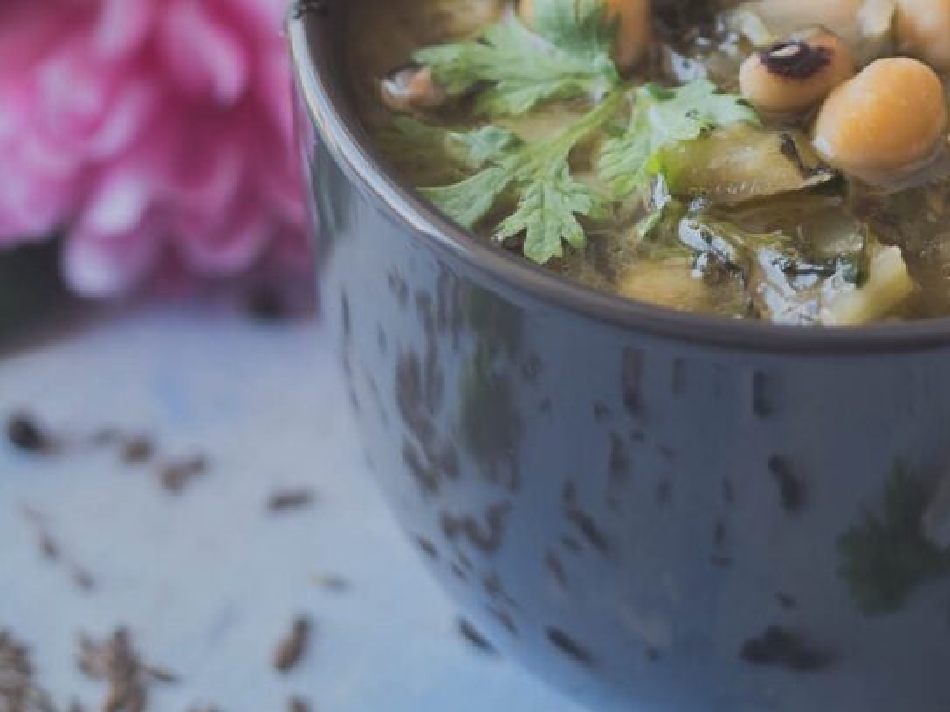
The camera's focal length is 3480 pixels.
Operator: Check whether the distance from the camera to the mug rim exceeds 20 cm.
Robot: Yes
Operator: The gray ceramic mug — depth, in cm? Number only.
Robot: 29.7
Operator: How far away from the viewer does the green herb garnish near [545, 157] sit, in cm? Number only.
Robot: 32.3
